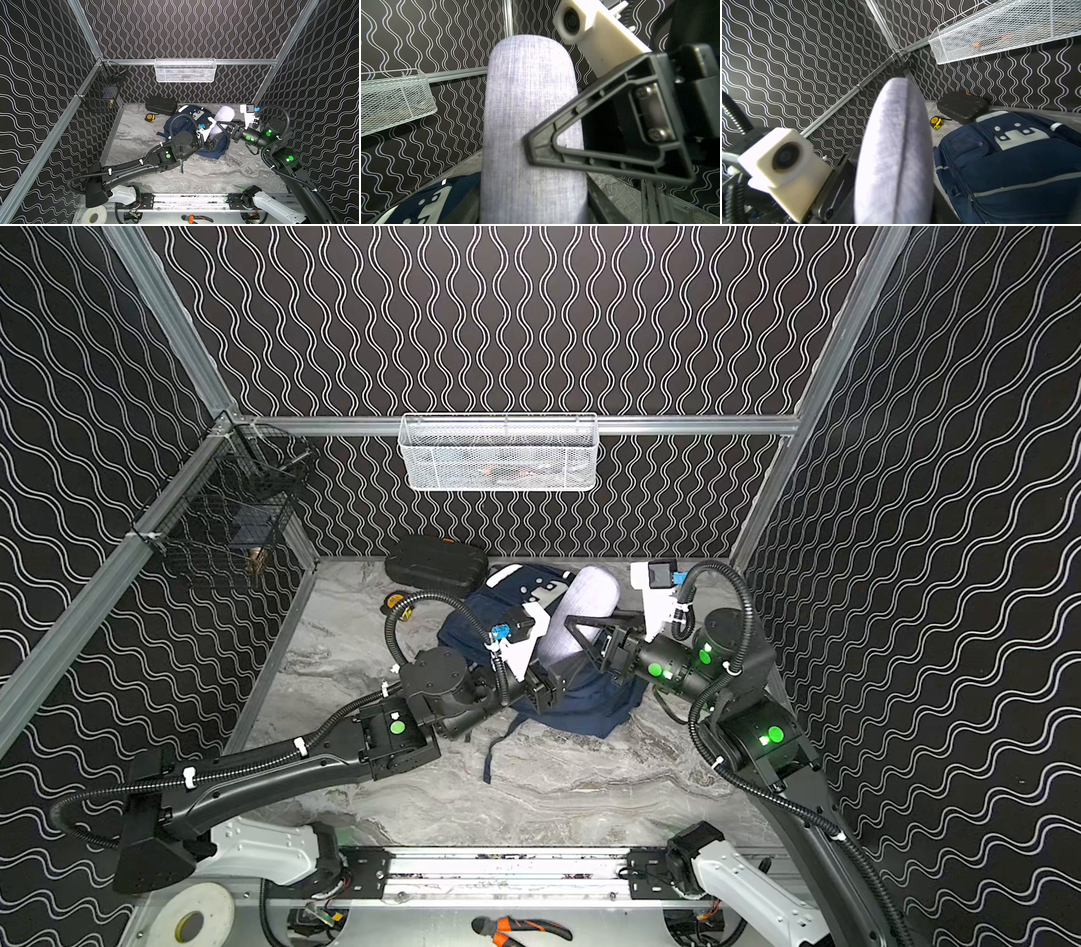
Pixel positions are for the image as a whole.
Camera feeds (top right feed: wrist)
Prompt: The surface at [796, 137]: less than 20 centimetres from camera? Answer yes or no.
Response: yes

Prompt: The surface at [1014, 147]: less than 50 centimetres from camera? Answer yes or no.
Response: yes

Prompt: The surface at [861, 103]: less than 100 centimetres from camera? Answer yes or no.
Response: yes

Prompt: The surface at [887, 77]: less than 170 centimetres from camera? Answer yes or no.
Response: yes

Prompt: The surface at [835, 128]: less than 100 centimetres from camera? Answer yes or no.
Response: yes

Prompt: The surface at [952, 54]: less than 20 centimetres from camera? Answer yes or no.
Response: no

